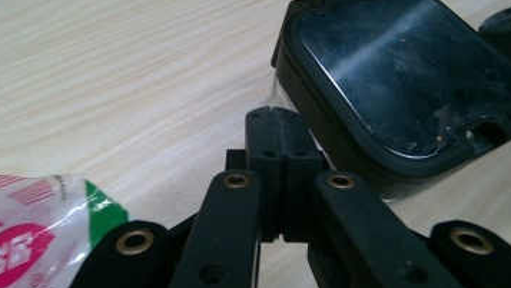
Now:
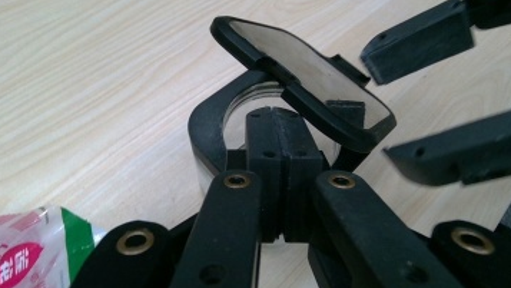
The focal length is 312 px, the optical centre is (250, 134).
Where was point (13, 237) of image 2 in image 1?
[13, 212]
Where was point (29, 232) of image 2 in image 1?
[36, 209]
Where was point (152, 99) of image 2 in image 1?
[207, 76]
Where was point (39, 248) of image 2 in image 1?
[49, 235]
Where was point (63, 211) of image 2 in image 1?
[87, 185]
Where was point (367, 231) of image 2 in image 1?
on the gripper
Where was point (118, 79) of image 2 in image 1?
[170, 50]
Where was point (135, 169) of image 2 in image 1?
[179, 155]
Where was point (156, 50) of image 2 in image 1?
[217, 25]
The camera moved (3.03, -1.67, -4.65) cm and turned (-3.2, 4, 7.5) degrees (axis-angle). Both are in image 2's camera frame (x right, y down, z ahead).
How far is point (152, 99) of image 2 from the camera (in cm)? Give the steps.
In image 1: (207, 76)
Lens distortion: small
Without the rotation = (207, 76) rotated by (3.2, -4, -7.5) degrees = (175, 65)
Shift in y = 65 - 99 = -34 px
Pixels from centre = 65 - 134 = -69 px
Depth = (focal length * move down - pixels from centre * move ahead) / shift = (312 * (-1.67) - (-69) * (-4.65)) / (-34) = (-521.04 - 320.85) / (-34) = -841.89 / (-34) = 24.8 cm
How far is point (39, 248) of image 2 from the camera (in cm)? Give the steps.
In image 1: (49, 235)
Lens distortion: small
Without the rotation = (49, 235) rotated by (3.2, -4, -7.5) degrees = (36, 248)
Shift in x = 36 - 39 = -3 px, too small to triangulate
Depth by eye: about 13.7 cm
